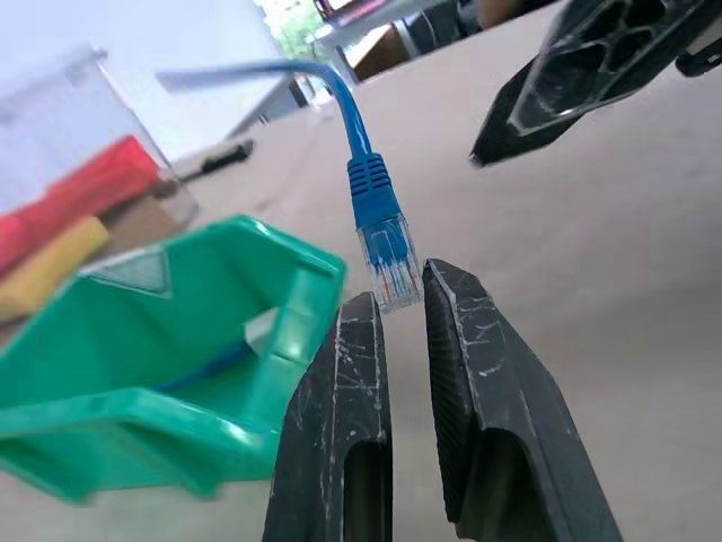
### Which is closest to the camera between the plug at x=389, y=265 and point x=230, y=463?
the plug at x=389, y=265

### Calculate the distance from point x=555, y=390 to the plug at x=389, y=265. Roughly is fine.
~50 mm

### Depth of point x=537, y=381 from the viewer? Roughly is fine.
~62 mm

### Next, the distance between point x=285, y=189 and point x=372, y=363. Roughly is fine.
~391 mm

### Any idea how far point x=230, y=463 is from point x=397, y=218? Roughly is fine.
~135 mm

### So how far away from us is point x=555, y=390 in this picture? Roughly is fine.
~62 mm

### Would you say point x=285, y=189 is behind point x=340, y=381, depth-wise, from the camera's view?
yes

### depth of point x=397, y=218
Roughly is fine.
~111 mm

